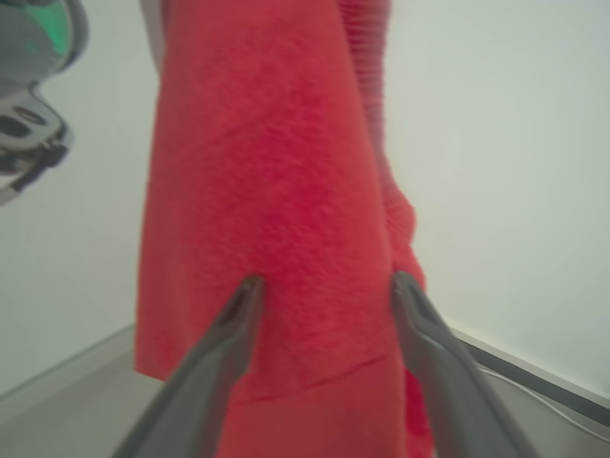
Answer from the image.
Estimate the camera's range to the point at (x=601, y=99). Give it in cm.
41.3 cm
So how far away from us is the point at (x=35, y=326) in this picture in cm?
62.7 cm
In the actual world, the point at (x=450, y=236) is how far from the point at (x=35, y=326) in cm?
86.2 cm
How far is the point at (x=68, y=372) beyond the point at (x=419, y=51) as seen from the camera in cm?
12.9 cm
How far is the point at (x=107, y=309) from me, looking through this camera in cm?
73.9 cm
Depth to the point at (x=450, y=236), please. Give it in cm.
64.7 cm
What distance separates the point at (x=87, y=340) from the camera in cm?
72.2 cm
